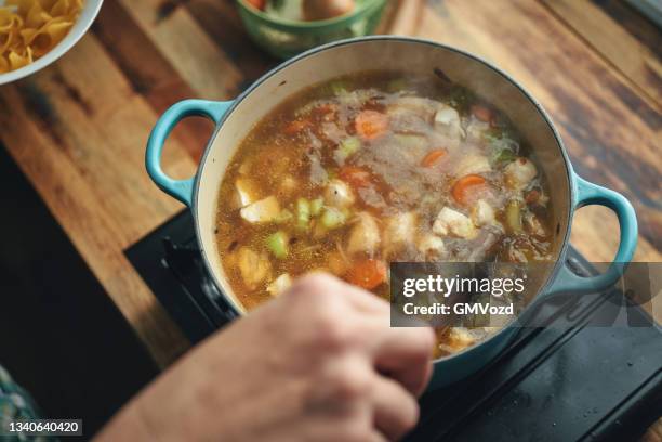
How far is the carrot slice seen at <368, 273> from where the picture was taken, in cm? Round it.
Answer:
Roughly 71 cm
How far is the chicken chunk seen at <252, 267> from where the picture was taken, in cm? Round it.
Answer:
Roughly 72 cm
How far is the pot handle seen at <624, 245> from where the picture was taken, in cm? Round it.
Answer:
Roughly 64 cm
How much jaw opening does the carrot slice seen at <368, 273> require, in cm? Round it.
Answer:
Roughly 3 cm
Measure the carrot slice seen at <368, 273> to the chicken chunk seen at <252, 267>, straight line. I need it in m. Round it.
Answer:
Roughly 0.08 m
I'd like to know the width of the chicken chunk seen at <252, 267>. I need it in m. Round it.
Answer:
Roughly 0.02 m
